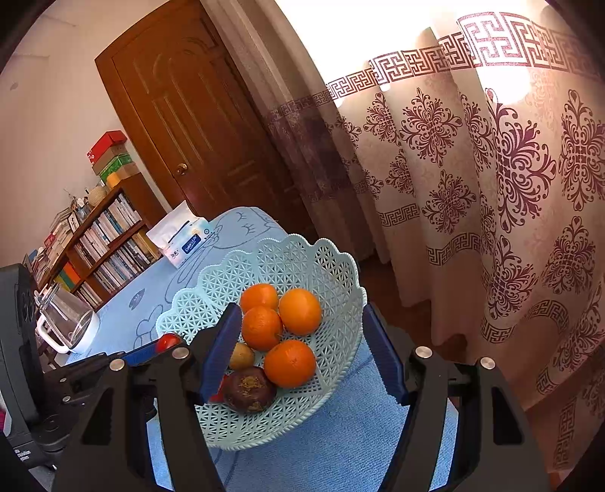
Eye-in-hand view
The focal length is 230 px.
Quick one: depth of the spot at pixel x=138, y=302? Answer in mm. Just the number.
Answer: 431
Which is nearer to the camera, would you say: the spot at pixel x=141, y=145 or the spot at pixel x=343, y=405?
Answer: spot at pixel x=343, y=405
whats closer to the camera the spot at pixel x=172, y=329 or the spot at pixel x=222, y=86
Answer: spot at pixel x=172, y=329
Q: distance between the spot at pixel x=225, y=304 and the spot at pixel x=268, y=173? Answer in mm. Just the number.
Answer: 1209
At what distance from the camera does the spot at pixel x=268, y=173 appear? Answer in mm. Just the number.
Answer: 1348
How far does the spot at pixel x=172, y=329 sit from the spot at pixel x=343, y=405? Answer in mm. Just the number.
Answer: 191
